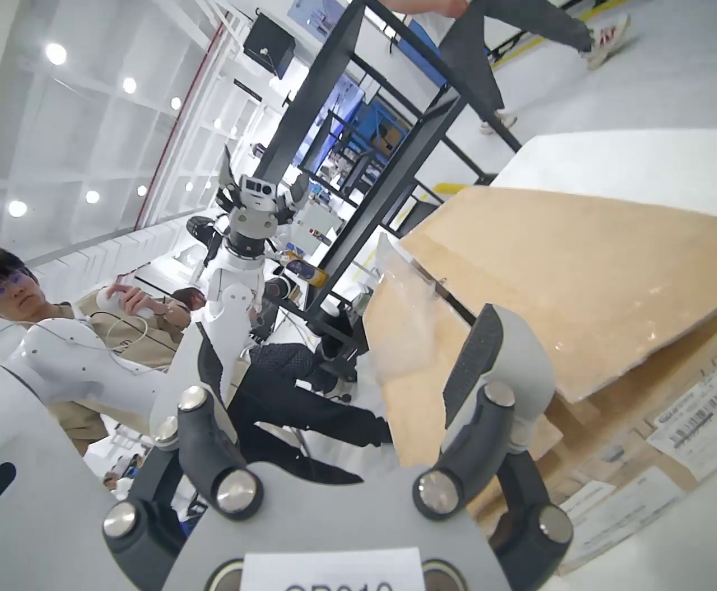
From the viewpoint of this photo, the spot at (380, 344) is 0.32 meters away.
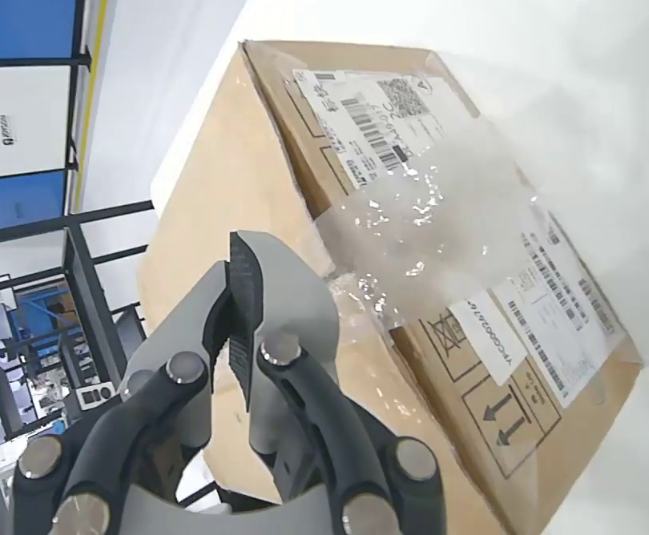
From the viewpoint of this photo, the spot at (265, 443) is 0.09 meters away.
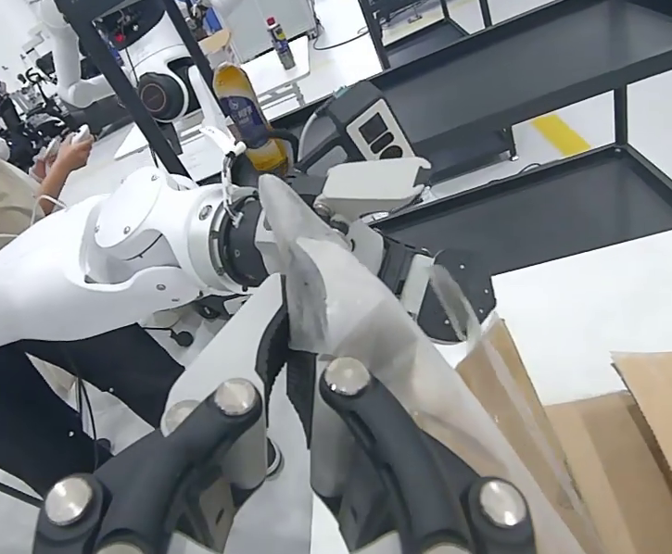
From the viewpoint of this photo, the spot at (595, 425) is 0.25 meters away.
